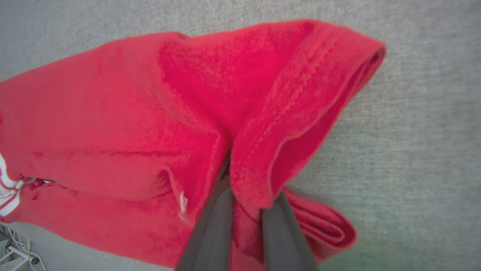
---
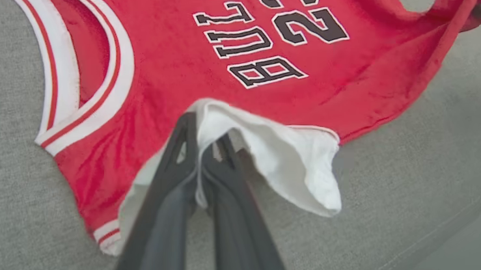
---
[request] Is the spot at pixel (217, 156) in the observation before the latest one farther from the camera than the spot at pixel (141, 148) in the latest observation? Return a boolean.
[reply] False
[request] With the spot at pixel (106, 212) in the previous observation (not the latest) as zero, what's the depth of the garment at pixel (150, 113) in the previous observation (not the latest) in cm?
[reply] -2.5 cm.
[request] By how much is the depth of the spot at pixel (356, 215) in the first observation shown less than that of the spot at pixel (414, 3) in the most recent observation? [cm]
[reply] 35.0 cm.
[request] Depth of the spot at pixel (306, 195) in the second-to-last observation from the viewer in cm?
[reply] 9.0 cm.
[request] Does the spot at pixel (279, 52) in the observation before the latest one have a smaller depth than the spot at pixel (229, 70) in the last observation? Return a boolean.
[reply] True
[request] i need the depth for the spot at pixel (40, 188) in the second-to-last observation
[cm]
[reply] 16.0 cm.
